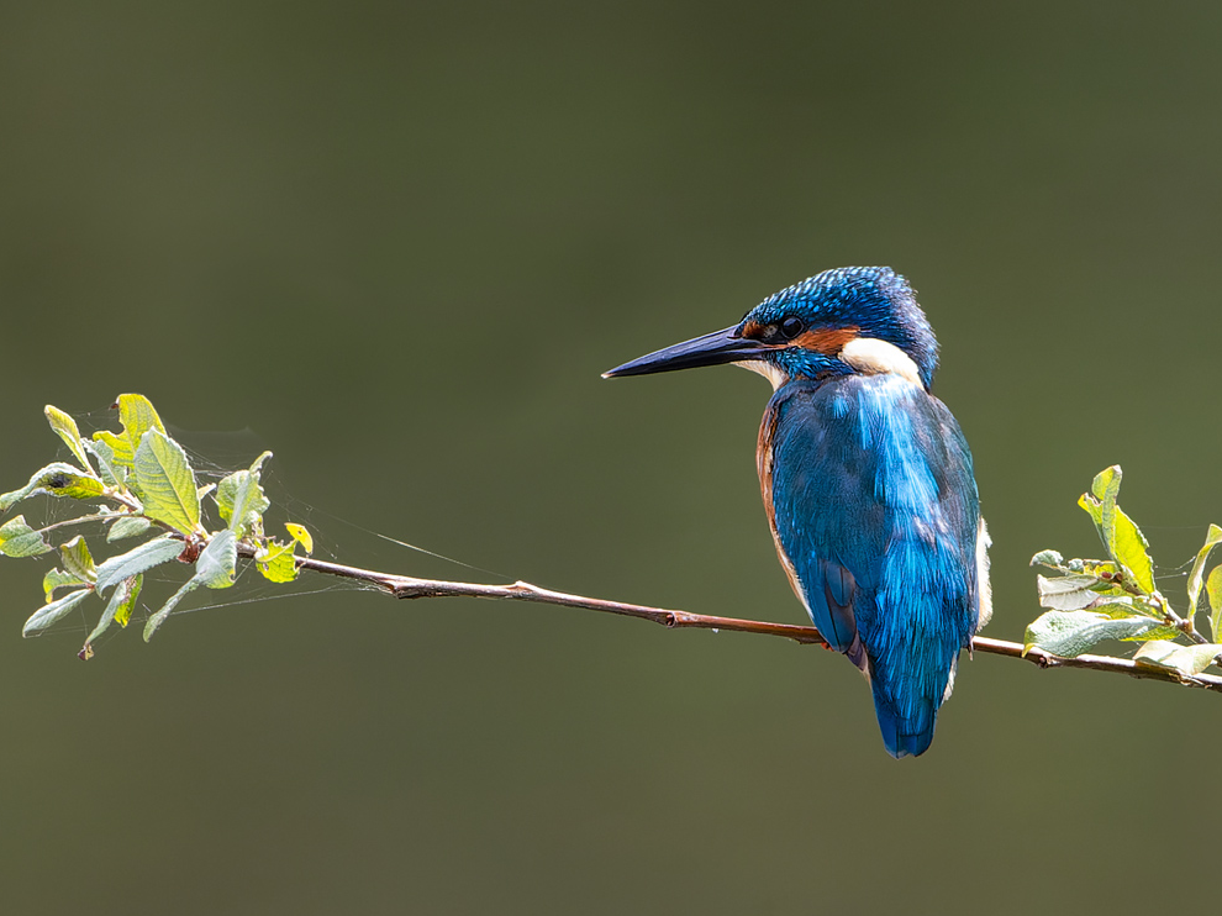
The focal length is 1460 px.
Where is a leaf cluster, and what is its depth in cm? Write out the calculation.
Position in the image: (142, 509)
Edges: (6, 524), (309, 532)
Apparent size = √((309 − 6)² + (532 − 524)²) = 303 px
Physical size ≈ 6.9 cm
Distance from the camera = focal length × physical size / apparent size = 1460 × 6.9 / 303 = 33.2 cm
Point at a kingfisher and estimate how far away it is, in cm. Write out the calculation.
Position in the image: (862, 482)
Edges: (800, 287), (928, 743)
Apparent size = √((928 − 800)² + (743 − 287)²) = 474 px
Physical size ≈ 14.3 cm
Distance from the camera = focal length × physical size / apparent size = 1460 × 14.3 / 474 = 44.0 cm
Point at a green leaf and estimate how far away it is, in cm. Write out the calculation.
Position in the image: (1079, 631)
Edges: (1027, 636), (1154, 622)
Apparent size = √((1154 − 1027)² + (636 − 622)²) = 128 px
Physical size ≈ 3.0 cm
Distance from the camera = focal length × physical size / apparent size = 1460 × 3.0 / 128 = 34.2 cm
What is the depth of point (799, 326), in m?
0.48
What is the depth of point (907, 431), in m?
0.44
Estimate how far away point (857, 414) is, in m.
0.44
